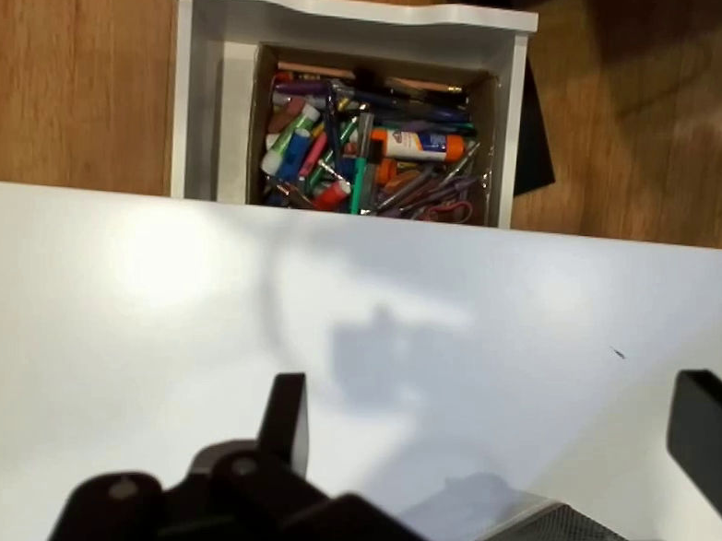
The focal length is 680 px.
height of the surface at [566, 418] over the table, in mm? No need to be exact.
~0 mm

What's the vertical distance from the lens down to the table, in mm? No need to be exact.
~366 mm

